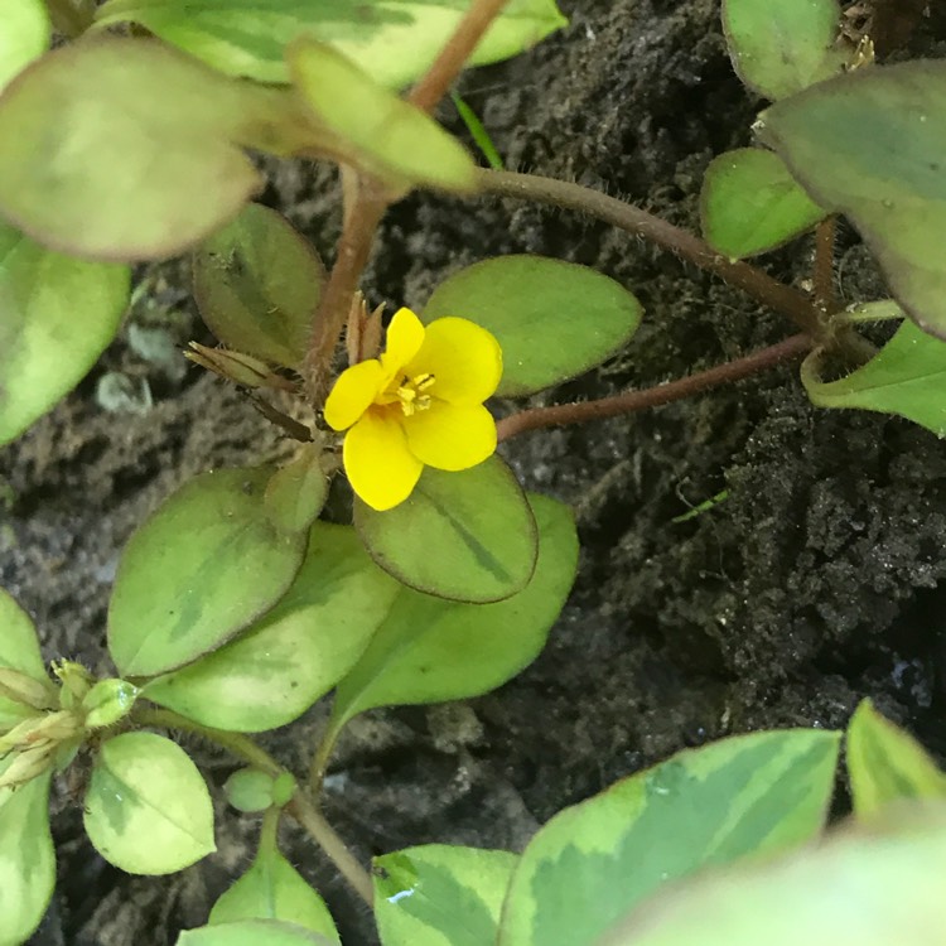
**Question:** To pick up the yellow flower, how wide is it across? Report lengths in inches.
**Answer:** About 0.6 inches.

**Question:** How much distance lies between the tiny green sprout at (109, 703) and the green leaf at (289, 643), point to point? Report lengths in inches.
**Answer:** About 0.6 inches.

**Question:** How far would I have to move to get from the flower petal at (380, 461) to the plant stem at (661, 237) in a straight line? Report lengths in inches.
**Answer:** About 1.2 inches.

